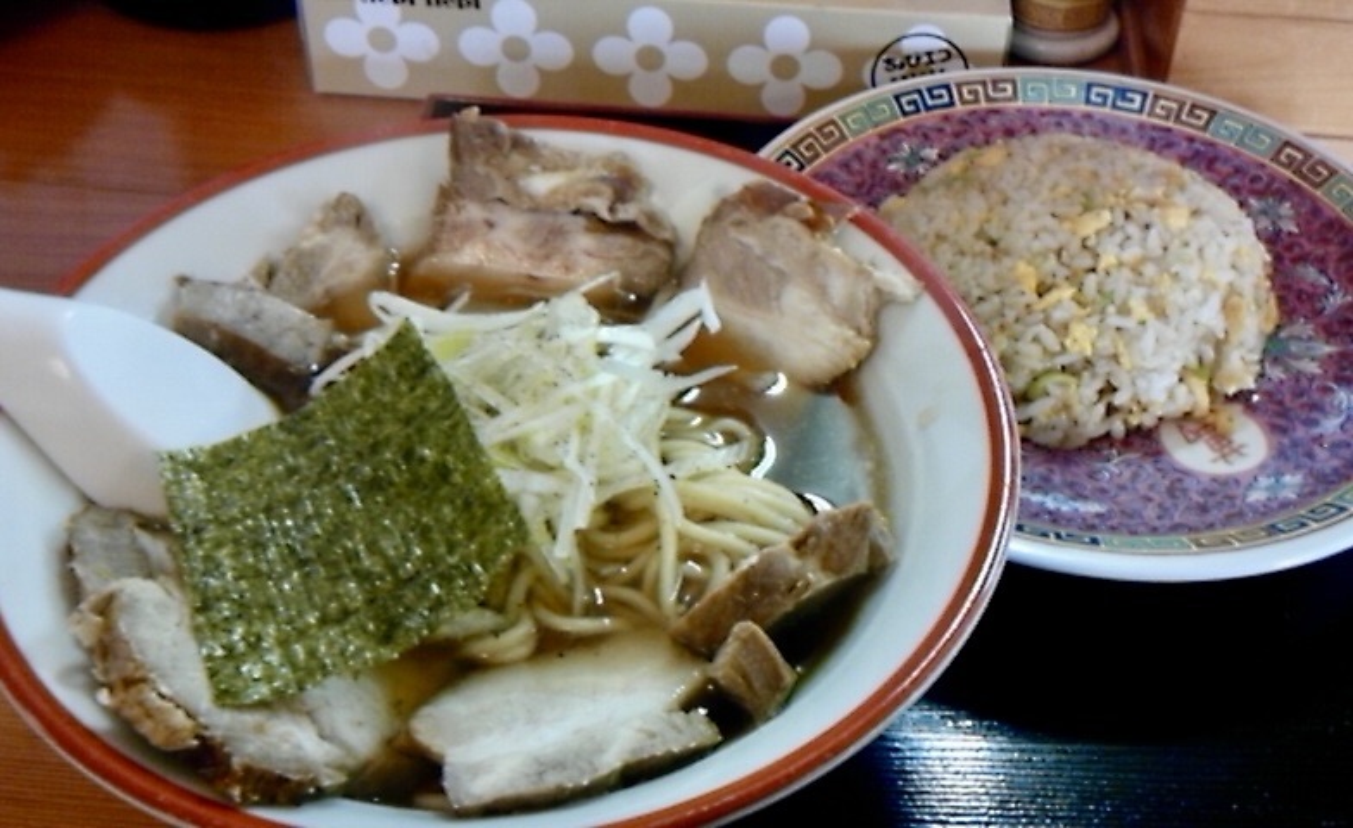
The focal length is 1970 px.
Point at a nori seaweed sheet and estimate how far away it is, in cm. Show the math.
Location: (337, 526)
Opposite edges: (199, 644), (468, 420)
Apparent span = sqrt((468 - 199)**2 + (644 - 420)**2) = 350 px
Real span ~ 7.4 cm
Distance = focal length * real span / apparent span = 1970 * 7.4 / 350 = 41.7 cm
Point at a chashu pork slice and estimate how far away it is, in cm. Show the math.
Location: (180, 683)
Opposite edges: (73, 566), (349, 784)
Apparent span = sqrt((349 - 73)**2 + (784 - 566)**2) = 352 px
Real span ~ 6.9 cm
Distance = focal length * real span / apparent span = 1970 * 6.9 / 352 = 38.6 cm
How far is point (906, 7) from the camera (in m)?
0.599
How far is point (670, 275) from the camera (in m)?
0.497
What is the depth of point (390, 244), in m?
0.504
